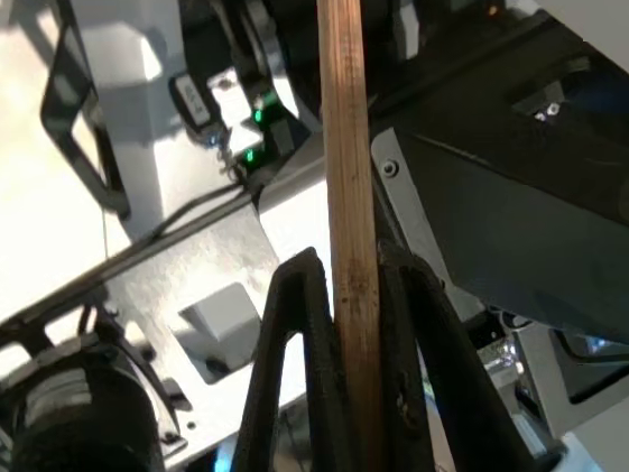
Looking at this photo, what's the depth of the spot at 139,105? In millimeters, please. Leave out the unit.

618

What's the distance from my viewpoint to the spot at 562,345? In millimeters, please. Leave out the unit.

521

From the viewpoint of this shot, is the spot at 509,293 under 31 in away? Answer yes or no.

Yes.

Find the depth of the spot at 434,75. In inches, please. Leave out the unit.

18.5

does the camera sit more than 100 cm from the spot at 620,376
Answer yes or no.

No.

